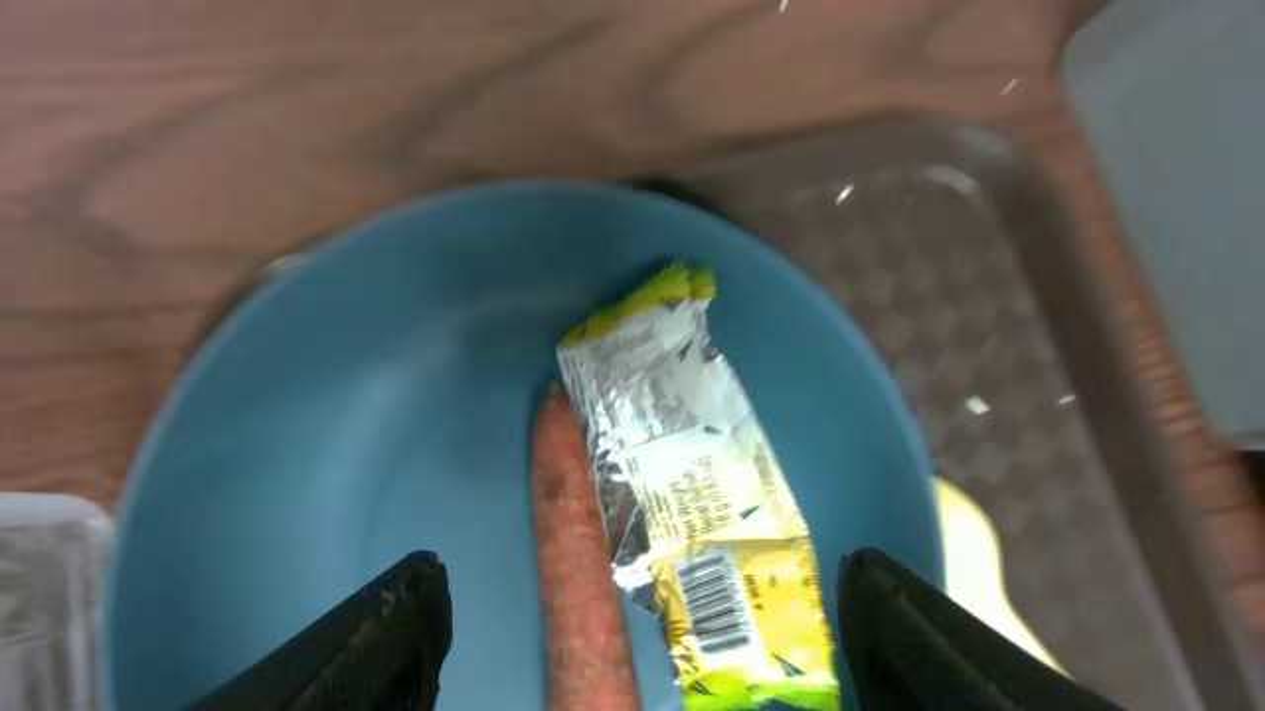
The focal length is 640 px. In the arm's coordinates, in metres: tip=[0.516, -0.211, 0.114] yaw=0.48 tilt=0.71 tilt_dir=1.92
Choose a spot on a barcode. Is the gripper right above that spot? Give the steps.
Barcode: at (718, 611)
Where the gripper would land: (598, 551)
Offset right in the picture ≈ 0.032 m
Offset up in the picture ≈ -0.016 m
Picture right, in the arm's axes = (cos(yaw), sin(yaw)) = (cos(0.48), sin(0.48)) = (0.887, 0.462)
Picture up, in the arm's axes = (-sin(yaw), cos(yaw)) = (-0.462, 0.887)
Move = offset right * picture right + offset up * picture up = 0.032 * (0.887, 0.462) + (-0.016) * (-0.462, 0.887) = (0.036, 0.001) m
New position = tip + move = (0.516, -0.211) + (0.036, 0.001) = (0.552, -0.210) m
Length of the move = sqrt(0.036^2 + 0.001^2) = 0.036 m
Lined up (within 0.02 m)? 0.036 >= 0.02, so no
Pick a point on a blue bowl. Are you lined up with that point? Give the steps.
Blue bowl: at (331, 461)
Where the gripper would land: (598, 551)
Offset right in the picture ≈ -0.080 m
Offset up in the picture ≈ 0.025 m
Picture right, in the arm's axes = (cos(yaw), sin(yaw)) = (cos(0.48), sin(0.48)) = (0.887, 0.462)
Picture up, in the arm's axes = (-sin(yaw), cos(yaw)) = (-0.462, 0.887)
Move = offset right * picture right + offset up * picture up = -0.080 * (0.887, 0.462) + 0.025 * (-0.462, 0.887) = (-0.083, -0.015) m
New position = tip + move = (0.516, -0.211) + (-0.083, -0.015) = (0.433, -0.226) m
Length of the move = sqrt((-0.083)^2 + (-0.015)^2) = 0.084 m
Lined up (within 0.02 m)? 0.084 >= 0.02, so no
